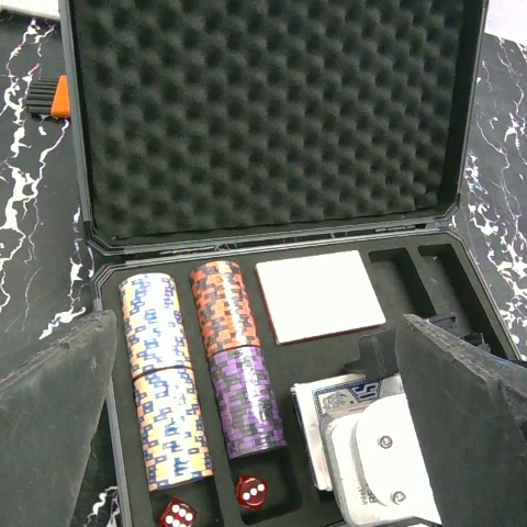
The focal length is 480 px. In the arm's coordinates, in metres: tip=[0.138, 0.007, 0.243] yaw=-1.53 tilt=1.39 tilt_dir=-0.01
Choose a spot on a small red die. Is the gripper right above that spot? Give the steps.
Small red die: at (251, 485)
Spot straight below the gripper: (186, 424)
Error right in the image ≈ 0.047 m
Error up in the image ≈ -0.032 m
Image right, in the arm's axes = (cos(yaw), sin(yaw)) = (cos(-1.53), sin(-1.53)) = (0.041, -0.999)
Image up, in the arm's axes = (-sin(yaw), cos(yaw)) = (0.999, 0.041)
Move = error right × image right + error up × image up = 0.047 × (0.041, -0.999) + (-0.032) × (0.999, 0.041) = (-0.030, -0.048) m
Target = tip + move = (0.138, 0.007) + (-0.030, -0.048) = (0.108, -0.041) m
Length of the move = √((-0.030)² + (-0.048)²) = 0.057 m
Lined up (within 0.02 m)? 0.057 ≥ 0.02, so no
